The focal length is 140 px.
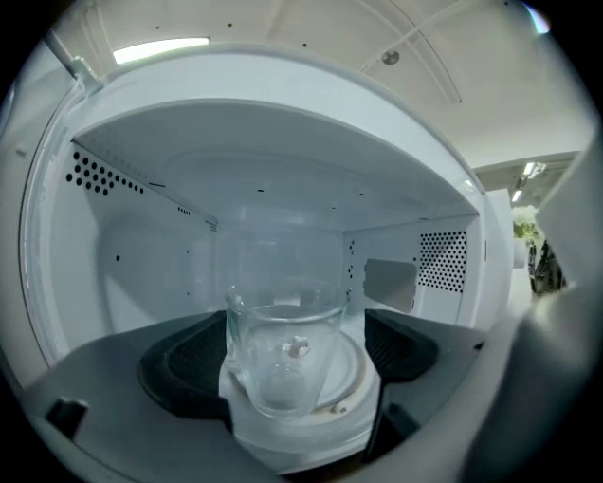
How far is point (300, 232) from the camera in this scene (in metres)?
0.302

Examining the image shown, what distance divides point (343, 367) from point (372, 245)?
0.639 feet

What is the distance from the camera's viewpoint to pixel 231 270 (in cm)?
26.5

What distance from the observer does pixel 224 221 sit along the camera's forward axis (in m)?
0.241

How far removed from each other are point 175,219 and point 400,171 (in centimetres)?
19.9

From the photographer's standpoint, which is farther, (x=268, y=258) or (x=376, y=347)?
(x=268, y=258)

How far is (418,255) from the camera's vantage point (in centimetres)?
15.4

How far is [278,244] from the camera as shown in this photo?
29.2cm

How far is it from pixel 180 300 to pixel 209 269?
8.7 cm

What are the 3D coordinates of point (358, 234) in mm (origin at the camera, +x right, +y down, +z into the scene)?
(117, -14, 280)

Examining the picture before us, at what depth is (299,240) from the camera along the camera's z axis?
30.4cm

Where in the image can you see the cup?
[284, 355]

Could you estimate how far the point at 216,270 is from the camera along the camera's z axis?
254mm

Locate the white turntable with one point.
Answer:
(354,384)

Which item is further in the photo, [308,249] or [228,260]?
[308,249]

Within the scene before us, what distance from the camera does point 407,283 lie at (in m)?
0.167

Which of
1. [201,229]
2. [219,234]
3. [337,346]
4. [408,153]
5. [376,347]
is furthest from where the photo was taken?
[219,234]

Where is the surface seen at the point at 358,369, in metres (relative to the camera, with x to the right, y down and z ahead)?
(0.064, 0.143, 0.122)

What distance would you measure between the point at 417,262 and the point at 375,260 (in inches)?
3.13
